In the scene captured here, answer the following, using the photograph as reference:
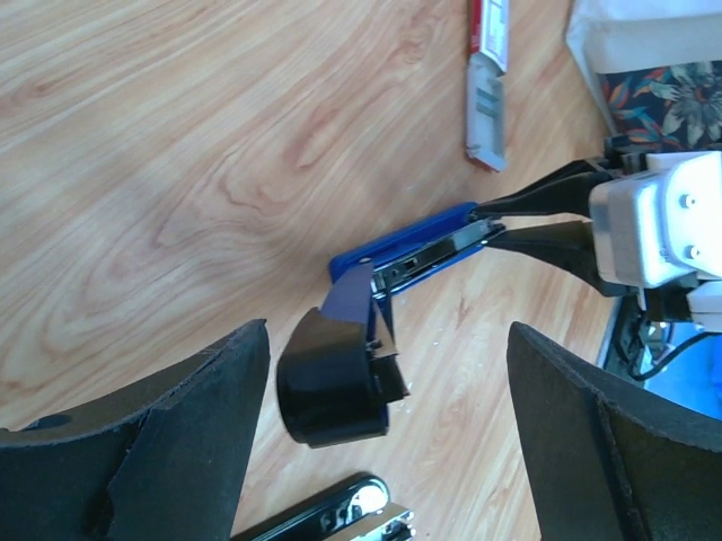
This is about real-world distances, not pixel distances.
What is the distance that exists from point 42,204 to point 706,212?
248 mm

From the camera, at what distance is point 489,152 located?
36.1 cm

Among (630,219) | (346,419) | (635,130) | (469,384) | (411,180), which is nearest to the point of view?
(346,419)

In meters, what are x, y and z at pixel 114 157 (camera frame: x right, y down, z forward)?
(-0.098, -0.045, 0.200)

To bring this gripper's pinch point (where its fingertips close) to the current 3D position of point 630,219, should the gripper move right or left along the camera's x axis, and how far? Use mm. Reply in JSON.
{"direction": "right", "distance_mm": 93}

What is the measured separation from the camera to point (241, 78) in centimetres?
24.2

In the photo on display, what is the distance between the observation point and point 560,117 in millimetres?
483

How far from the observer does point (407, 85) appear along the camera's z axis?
1.069 feet

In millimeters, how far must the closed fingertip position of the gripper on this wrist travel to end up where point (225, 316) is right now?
103

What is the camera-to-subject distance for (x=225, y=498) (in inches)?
4.37

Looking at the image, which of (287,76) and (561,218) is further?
(561,218)

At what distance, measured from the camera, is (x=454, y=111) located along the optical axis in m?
0.36

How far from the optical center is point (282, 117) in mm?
256

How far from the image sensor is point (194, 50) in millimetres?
227

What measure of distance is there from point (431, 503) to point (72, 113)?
0.28 metres

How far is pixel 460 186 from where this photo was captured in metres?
0.36

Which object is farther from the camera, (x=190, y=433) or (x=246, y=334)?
(x=246, y=334)

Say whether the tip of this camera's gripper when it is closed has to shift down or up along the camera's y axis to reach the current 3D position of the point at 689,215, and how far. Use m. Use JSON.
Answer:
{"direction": "up", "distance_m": 0.040}

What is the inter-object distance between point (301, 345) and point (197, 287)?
105 millimetres

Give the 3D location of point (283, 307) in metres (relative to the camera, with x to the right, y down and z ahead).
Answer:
(-0.038, 0.018, 0.246)

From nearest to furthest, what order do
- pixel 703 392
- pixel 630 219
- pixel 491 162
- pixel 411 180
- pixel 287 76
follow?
pixel 630 219, pixel 287 76, pixel 411 180, pixel 491 162, pixel 703 392

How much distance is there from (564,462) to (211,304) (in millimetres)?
166

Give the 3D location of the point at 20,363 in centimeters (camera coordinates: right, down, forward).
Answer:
(-11.7, 3.2, 17.4)

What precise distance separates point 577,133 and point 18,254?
0.50 metres

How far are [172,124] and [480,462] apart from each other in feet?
0.96

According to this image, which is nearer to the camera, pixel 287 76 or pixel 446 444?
pixel 287 76

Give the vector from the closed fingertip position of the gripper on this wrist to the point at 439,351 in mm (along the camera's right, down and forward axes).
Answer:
(45, 35, 176)
